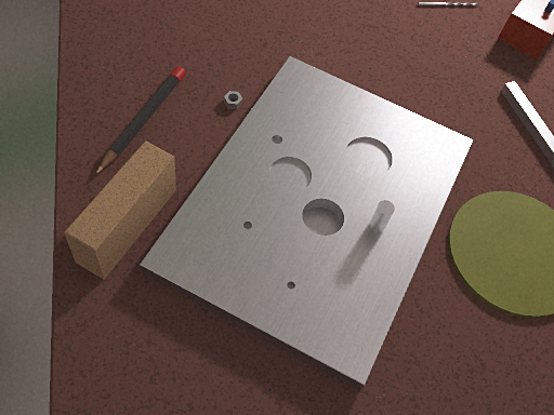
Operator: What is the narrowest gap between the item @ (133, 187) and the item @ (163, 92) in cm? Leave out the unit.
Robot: 3
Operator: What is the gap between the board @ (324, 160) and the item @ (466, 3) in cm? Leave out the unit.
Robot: 13
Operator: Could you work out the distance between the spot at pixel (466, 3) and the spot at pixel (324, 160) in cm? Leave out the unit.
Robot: 25
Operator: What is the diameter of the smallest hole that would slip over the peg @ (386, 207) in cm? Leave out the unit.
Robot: 1
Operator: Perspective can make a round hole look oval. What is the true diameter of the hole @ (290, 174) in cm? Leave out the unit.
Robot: 3
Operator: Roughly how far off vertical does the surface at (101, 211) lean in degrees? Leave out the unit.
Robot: 90
